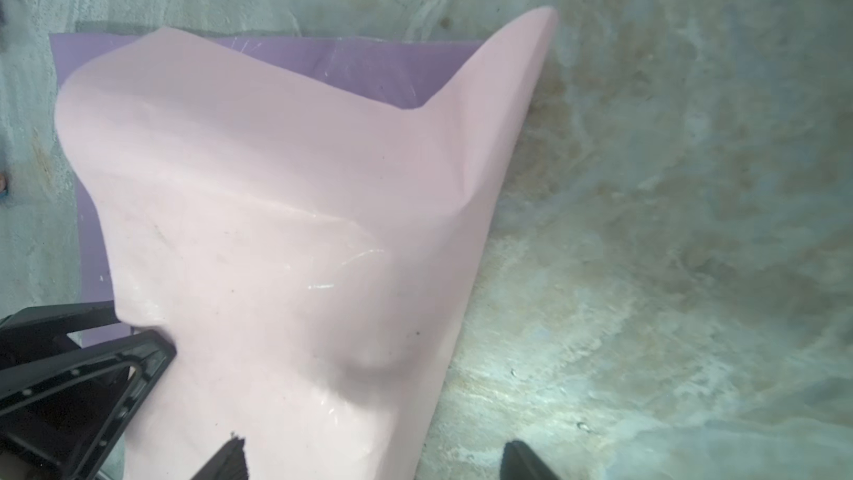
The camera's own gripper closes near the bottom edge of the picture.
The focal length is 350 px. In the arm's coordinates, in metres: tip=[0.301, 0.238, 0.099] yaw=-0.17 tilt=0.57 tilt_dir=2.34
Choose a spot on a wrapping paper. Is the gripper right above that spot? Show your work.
Wrapping paper: at (294, 205)
Where the gripper would land: (465, 346)
Error right in the image: about -0.025 m
Error up in the image: about 0.064 m
Image right, in the arm's axes = (cos(yaw), sin(yaw)) = (cos(-0.17), sin(-0.17)) = (0.986, -0.169)
Image up, in the arm's axes = (-sin(yaw), cos(yaw)) = (0.169, 0.986)
Move = error right * image right + error up * image up = -0.025 * (0.986, -0.169) + 0.064 * (0.169, 0.986) = (-0.014, 0.067) m
Goal = tip + move = (0.301, 0.238) + (-0.014, 0.067) = (0.287, 0.305) m
Length of the move = sqrt((-0.014)^2 + 0.067^2) = 0.068 m
Lined up (within 0.02 m)? 0.068 >= 0.02, so no
